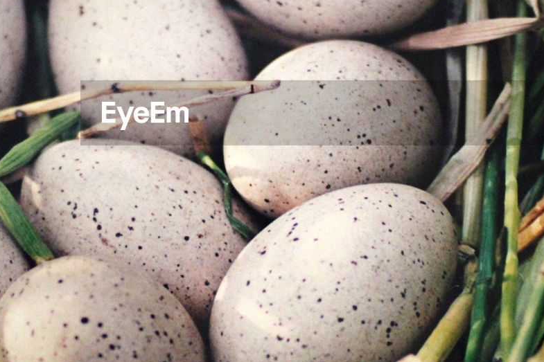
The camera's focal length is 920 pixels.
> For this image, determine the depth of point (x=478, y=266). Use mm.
183
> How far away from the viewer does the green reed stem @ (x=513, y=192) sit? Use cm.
18.3
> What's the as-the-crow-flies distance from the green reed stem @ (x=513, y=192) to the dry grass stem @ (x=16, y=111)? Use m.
0.105
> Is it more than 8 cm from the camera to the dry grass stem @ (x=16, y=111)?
yes
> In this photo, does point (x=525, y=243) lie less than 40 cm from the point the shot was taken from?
yes
